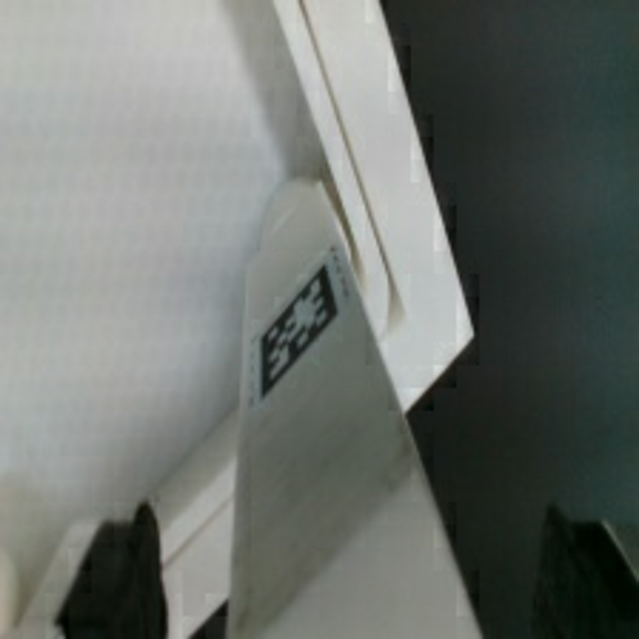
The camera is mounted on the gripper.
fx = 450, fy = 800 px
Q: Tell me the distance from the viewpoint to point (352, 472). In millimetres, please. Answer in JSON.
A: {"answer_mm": 66}
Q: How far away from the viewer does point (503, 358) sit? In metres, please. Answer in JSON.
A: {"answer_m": 0.208}
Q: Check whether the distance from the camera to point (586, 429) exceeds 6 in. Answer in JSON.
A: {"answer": true}
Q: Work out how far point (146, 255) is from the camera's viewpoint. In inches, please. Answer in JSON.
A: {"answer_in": 7.0}
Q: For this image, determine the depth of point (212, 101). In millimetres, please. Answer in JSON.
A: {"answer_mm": 169}
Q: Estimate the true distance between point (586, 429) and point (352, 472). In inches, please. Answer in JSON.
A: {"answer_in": 7.8}
